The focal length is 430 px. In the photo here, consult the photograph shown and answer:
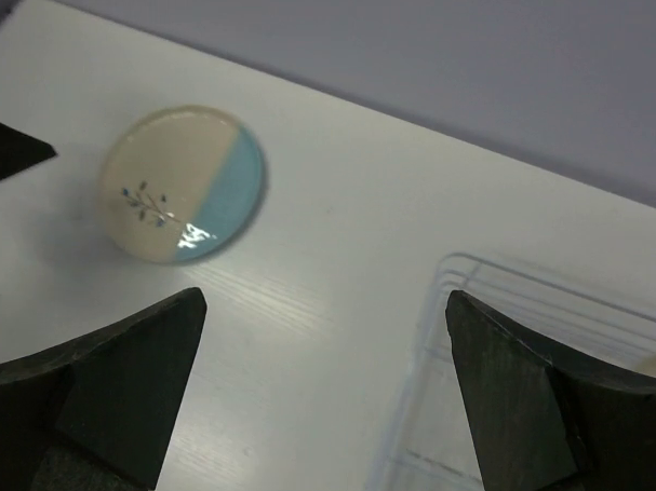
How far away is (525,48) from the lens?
0.353 m

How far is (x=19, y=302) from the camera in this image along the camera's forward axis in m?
0.501

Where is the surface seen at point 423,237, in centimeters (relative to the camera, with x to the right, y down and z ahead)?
(10.6, -0.9, 47.1)

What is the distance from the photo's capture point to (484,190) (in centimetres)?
47.9

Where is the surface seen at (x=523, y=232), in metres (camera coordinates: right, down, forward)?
(0.216, -0.014, 0.461)

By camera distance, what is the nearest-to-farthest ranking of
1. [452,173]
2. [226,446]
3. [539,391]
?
[539,391], [226,446], [452,173]

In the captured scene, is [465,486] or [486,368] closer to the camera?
[486,368]

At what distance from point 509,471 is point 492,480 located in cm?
1.4

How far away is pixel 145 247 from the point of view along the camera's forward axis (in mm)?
501

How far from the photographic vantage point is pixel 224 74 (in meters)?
0.556

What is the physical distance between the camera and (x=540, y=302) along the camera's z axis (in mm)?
440

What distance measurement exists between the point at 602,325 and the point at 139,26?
68.6 cm

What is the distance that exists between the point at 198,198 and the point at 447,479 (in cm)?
40.6

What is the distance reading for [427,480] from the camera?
1.331 ft

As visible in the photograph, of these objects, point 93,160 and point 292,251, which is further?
point 93,160

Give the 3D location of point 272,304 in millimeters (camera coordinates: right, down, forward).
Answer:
(-60, 65, 468)

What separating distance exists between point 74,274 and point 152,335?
467mm

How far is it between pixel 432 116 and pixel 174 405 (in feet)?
1.471

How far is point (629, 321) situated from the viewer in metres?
0.426

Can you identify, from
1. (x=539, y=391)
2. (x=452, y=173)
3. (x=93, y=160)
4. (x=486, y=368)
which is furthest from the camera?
(x=93, y=160)

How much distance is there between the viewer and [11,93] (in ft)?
1.929

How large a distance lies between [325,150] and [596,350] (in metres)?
0.365

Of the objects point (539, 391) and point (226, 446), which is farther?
point (226, 446)
